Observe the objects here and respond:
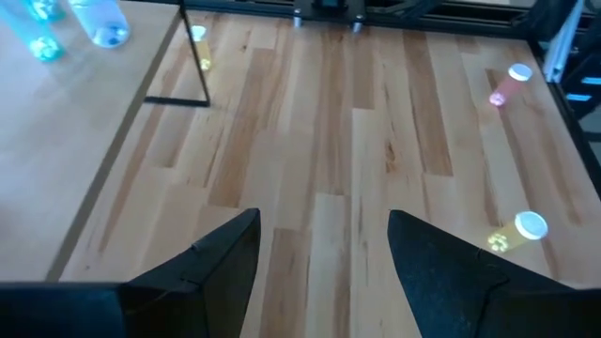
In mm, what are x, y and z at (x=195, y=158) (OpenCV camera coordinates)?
(-138, -17, 392)

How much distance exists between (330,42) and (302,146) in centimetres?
22.5

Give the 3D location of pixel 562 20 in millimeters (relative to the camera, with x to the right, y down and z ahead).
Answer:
(419, -245, 487)

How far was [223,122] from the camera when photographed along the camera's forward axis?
424 millimetres

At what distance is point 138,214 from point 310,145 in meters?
0.225

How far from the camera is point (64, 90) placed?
9.68 inches

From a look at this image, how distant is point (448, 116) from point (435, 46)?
0.531ft

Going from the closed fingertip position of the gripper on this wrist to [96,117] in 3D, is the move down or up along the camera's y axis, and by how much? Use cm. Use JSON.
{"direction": "up", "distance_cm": 6.1}

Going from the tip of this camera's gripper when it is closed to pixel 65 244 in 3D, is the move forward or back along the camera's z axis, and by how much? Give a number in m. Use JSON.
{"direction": "forward", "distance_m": 0.076}

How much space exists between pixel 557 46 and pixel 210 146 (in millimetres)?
566

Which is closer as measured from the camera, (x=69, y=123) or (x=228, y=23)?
(x=69, y=123)

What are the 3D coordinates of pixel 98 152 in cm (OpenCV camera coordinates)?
(-14.7, -1.4, 21.7)

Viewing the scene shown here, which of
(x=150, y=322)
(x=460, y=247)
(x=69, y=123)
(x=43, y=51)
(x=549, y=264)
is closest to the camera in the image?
(x=150, y=322)

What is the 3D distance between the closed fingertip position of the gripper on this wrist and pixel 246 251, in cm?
3.6

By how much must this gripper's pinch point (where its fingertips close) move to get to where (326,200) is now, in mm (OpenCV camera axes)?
(19, 16, 259)

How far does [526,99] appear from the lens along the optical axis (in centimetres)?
47.1

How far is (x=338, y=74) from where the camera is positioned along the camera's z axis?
482 mm

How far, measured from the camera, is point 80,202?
0.647ft

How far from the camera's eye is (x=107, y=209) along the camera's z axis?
1.153 feet

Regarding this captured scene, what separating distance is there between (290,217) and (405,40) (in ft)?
1.266

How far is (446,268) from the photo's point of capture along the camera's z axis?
73mm

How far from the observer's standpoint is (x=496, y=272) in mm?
64

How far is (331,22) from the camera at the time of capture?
21.18 inches

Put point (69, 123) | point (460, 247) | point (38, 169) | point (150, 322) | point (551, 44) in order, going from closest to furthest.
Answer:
point (150, 322) → point (460, 247) → point (38, 169) → point (69, 123) → point (551, 44)

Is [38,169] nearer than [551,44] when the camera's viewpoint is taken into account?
Yes

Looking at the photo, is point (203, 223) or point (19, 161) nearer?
point (19, 161)

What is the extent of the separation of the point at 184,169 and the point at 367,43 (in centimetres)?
36.8
